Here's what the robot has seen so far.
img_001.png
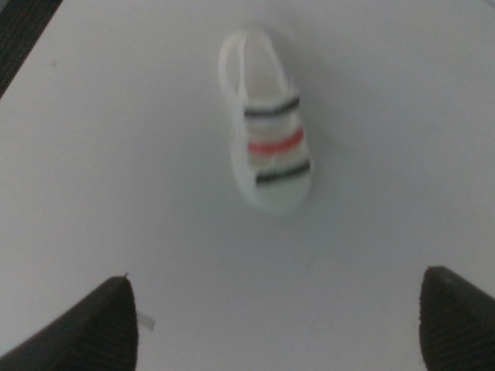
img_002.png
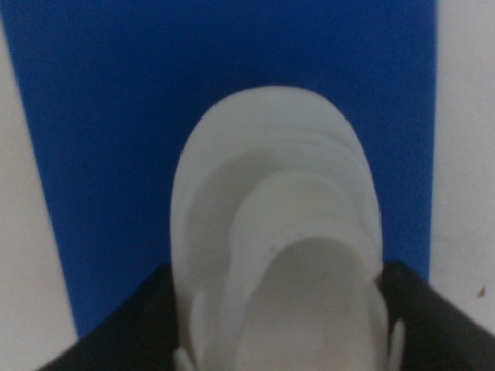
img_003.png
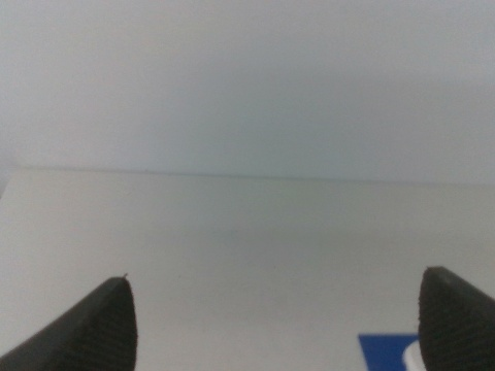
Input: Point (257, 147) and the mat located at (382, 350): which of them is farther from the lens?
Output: point (257, 147)
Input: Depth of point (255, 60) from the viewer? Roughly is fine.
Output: 0.59 metres
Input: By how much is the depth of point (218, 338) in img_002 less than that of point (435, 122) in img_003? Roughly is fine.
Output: 0.57 metres
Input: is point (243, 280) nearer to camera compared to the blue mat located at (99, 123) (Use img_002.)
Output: yes
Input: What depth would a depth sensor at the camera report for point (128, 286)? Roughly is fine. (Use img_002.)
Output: 0.14 metres
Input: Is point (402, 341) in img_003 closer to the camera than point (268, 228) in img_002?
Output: no
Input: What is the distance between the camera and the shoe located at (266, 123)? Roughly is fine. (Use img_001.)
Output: 0.34 metres
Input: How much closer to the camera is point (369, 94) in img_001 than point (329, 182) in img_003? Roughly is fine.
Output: 0.35 metres
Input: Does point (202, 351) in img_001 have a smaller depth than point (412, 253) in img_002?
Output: no
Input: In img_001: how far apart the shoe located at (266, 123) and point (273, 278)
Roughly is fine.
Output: 0.12 metres
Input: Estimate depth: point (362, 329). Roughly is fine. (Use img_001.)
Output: 0.36 metres
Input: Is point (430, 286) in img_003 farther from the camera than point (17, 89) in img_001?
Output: no
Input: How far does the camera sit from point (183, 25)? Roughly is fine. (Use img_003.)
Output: 0.56 metres
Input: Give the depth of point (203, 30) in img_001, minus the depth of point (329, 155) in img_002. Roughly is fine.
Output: 0.23 metres
